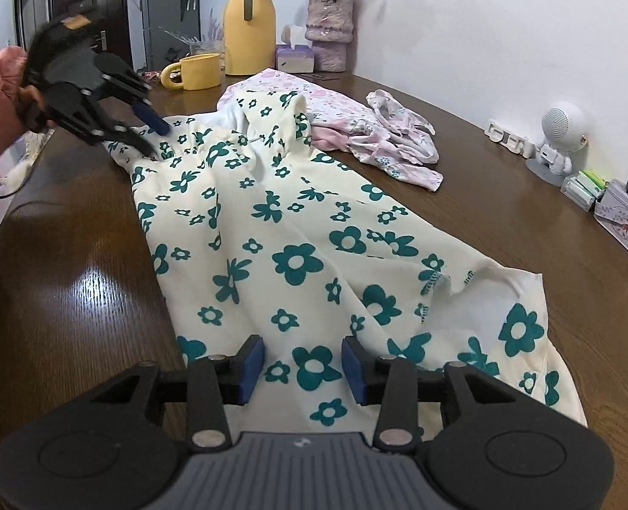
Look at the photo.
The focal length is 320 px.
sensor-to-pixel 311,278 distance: 0.18 m.
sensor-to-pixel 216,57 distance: 0.59 m.
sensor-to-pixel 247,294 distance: 0.17 m.
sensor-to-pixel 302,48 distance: 0.70 m.
